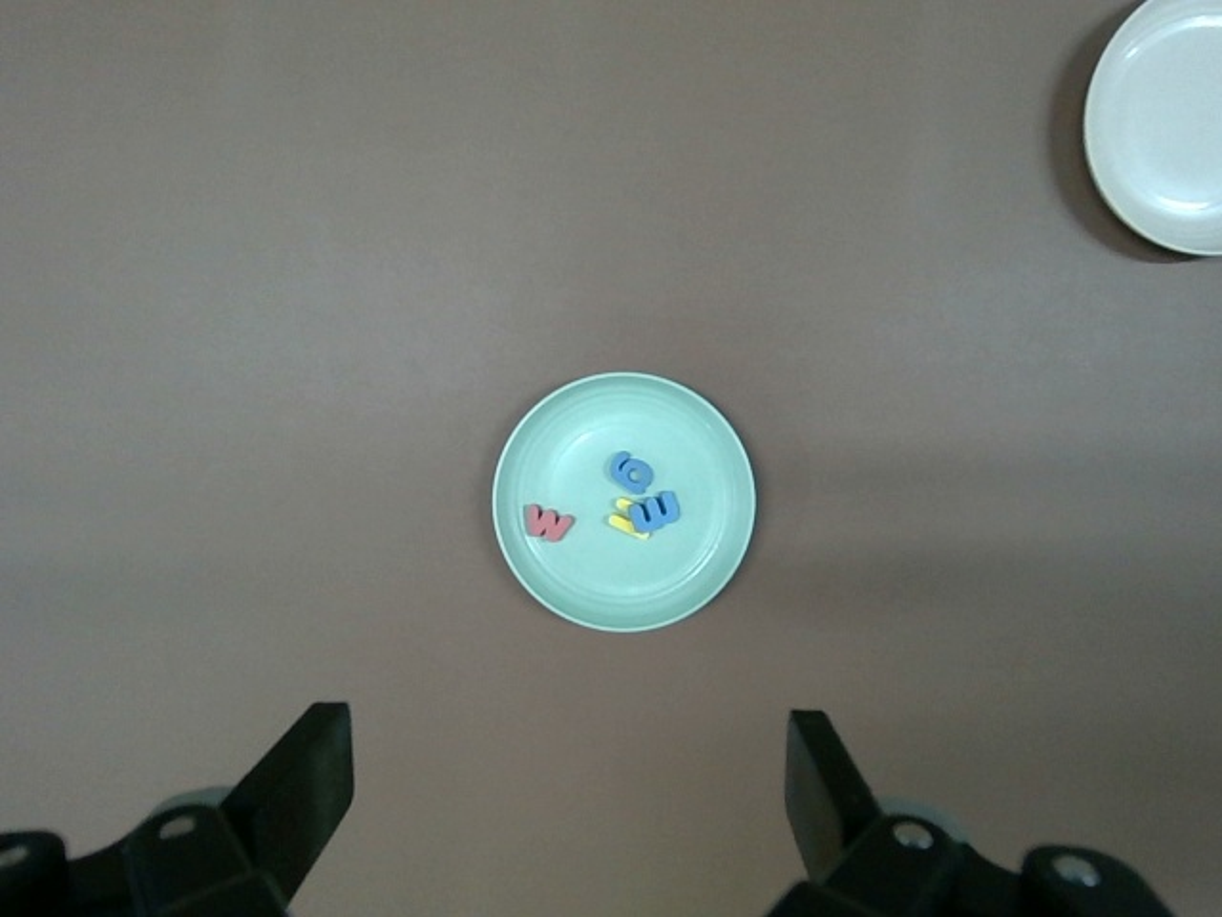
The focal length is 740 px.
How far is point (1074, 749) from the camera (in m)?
0.61
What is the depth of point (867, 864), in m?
0.10
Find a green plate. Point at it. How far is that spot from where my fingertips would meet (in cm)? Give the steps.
Where the fingertips would meet: pixel (570, 746), depth ≈ 16.4 cm
Green plate: pixel (604, 577), depth ≈ 59.1 cm
Forward = object depth - fingertip depth = 59.1 - 16.4 = 42.7 cm
Right of the fingertips ≈ 0.0 cm
Down from the fingertips ≈ 2.6 cm
Straight-line distance = sqrt(forward^2 + right^2 + down^2) = sqrt(42.7^2 + 0.0^2 + 2.6^2) = 42.8 cm
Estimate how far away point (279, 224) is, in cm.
57.1
